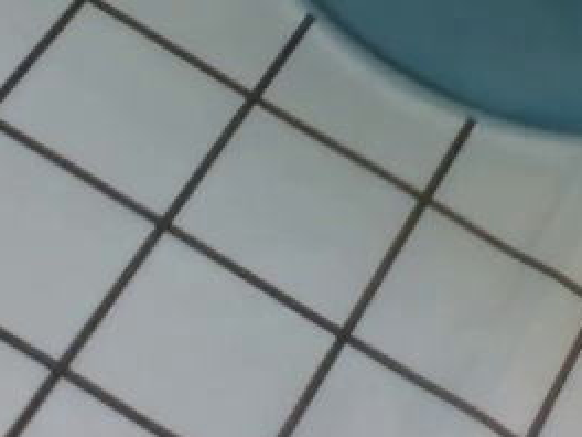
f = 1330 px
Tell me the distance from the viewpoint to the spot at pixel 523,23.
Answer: about 0.344 m
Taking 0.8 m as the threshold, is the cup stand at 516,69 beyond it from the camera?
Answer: no
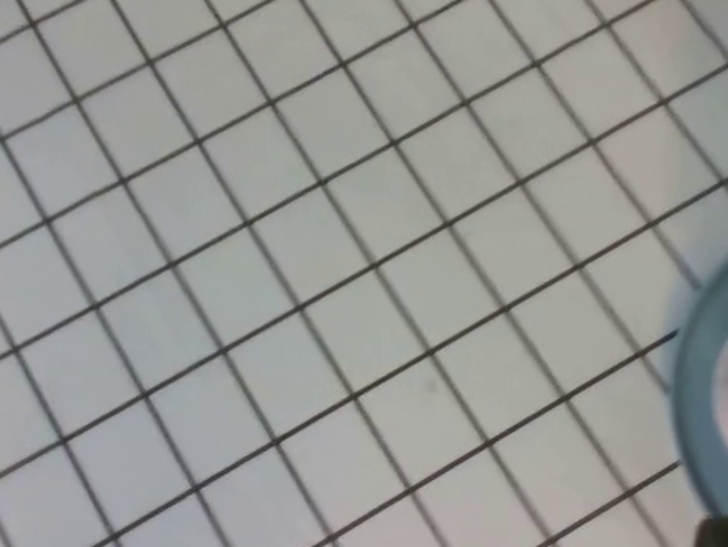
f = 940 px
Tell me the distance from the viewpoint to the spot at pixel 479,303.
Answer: about 0.430 m
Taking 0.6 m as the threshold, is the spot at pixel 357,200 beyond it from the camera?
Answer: no
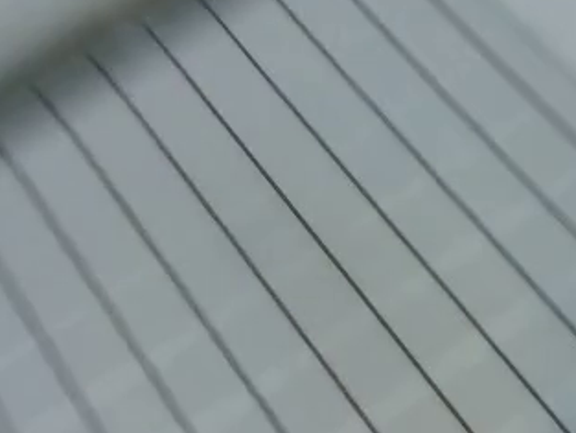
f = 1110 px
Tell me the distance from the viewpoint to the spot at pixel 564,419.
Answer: about 0.549 m
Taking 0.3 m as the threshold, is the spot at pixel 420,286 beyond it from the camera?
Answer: yes
